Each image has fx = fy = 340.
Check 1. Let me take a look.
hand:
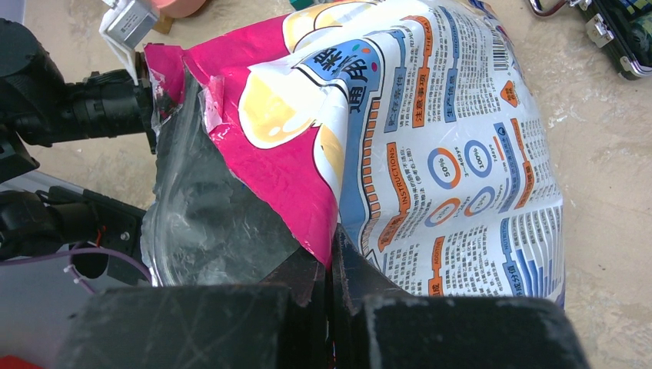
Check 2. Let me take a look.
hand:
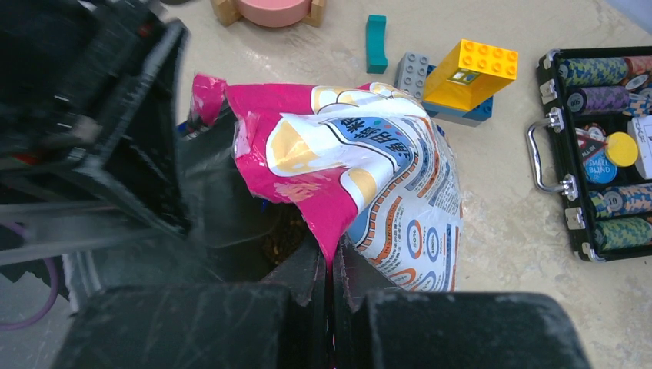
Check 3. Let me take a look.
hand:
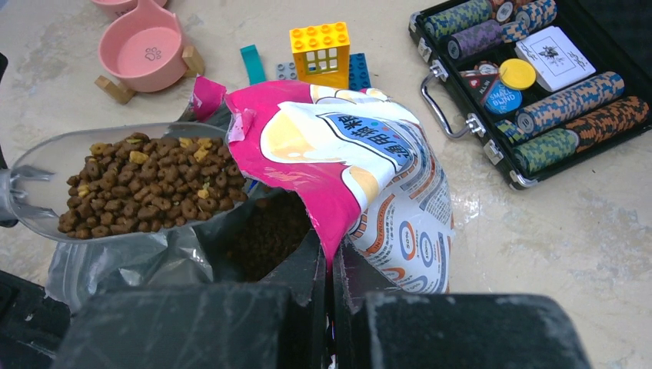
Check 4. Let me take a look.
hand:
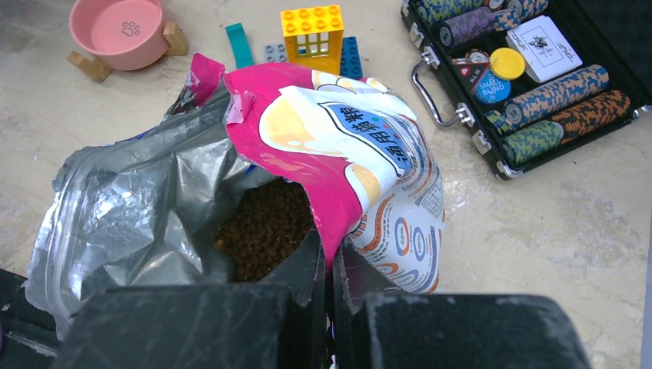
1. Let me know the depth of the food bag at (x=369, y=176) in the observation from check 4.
roughly 5.2 in
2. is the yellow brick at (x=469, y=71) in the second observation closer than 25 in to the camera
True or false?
true
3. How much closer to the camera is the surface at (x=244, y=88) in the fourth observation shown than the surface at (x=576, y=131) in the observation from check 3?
9.8 in
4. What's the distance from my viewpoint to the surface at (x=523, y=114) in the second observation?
roughly 19.3 in
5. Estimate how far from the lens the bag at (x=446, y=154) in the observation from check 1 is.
roughly 7.9 in
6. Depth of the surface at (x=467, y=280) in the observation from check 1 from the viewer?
roughly 8.9 in
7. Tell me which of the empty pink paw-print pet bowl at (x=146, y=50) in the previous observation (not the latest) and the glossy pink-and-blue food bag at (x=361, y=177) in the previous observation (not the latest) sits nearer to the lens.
the glossy pink-and-blue food bag
